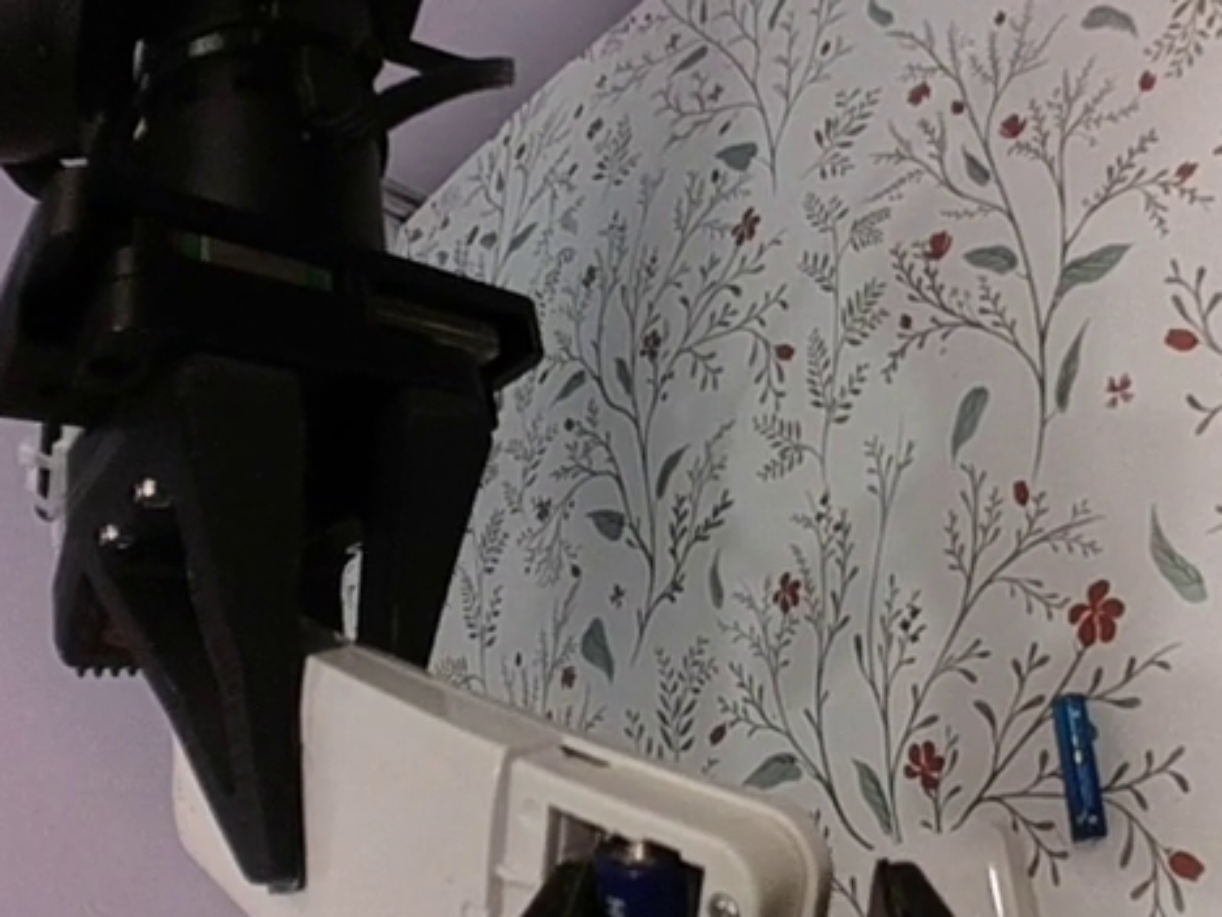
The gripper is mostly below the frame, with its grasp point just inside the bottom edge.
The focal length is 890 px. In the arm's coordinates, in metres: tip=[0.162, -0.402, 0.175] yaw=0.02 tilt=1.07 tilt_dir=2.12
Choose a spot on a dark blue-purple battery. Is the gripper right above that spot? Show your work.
Dark blue-purple battery: at (648, 892)
Where the gripper would land: (739, 907)
Gap right in the image ~ 0.004 m
Gap up in the image ~ 0.003 m
Image right, in the arm's axes = (cos(yaw), sin(yaw)) = (cos(0.02), sin(0.02)) = (1.000, 0.020)
Image up, in the arm's axes = (-sin(yaw), cos(yaw)) = (-0.020, 1.000)
Move = gap right * image right + gap up * image up = 0.004 * (1.000, 0.020) + 0.003 * (-0.020, 1.000) = (0.004, 0.003) m
Goal = tip + move = (0.162, -0.402) + (0.004, 0.003) = (0.166, -0.399) m
Distance to move = sqrt(0.004**2 + 0.003**2) = 0.005 m
Lined up (within 0.02 m)? 0.005 < 0.02, so yes
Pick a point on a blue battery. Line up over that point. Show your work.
Blue battery: at (1077, 761)
Where the gripper would land: (739, 907)
Gap right in the image ~ -0.024 m (measured in the arm's xy plane; from this camera angle, the point appears right of the landing spot)
Gap up in the image ~ 0.023 m
Image right, in the arm's axes = (cos(yaw), sin(yaw)) = (cos(0.02), sin(0.02)) = (1.000, 0.020)
Image up, in the arm's axes = (-sin(yaw), cos(yaw)) = (-0.020, 1.000)
Move = gap right * image right + gap up * image up = -0.024 * (1.000, 0.020) + 0.023 * (-0.020, 1.000) = (-0.024, 0.023) m
Goal = tip + move = (0.162, -0.402) + (-0.024, 0.023) = (0.138, -0.379) m
Distance to move = sqrt((-0.024)**2 + 0.023**2) = 0.033 m
Lined up before moving (within 0.02 m)? 0.033 >= 0.02, so no
